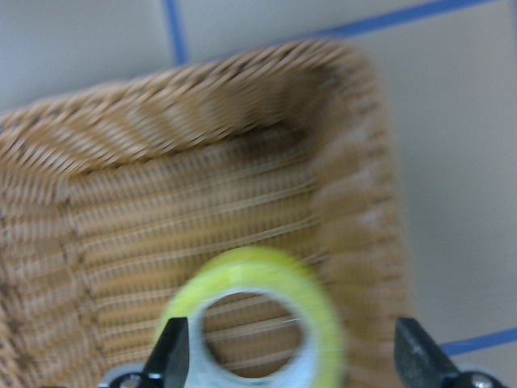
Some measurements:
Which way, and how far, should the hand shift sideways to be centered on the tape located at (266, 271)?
It's 0.009m to the left.

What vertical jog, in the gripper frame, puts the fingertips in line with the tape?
Should be 0.008m up.

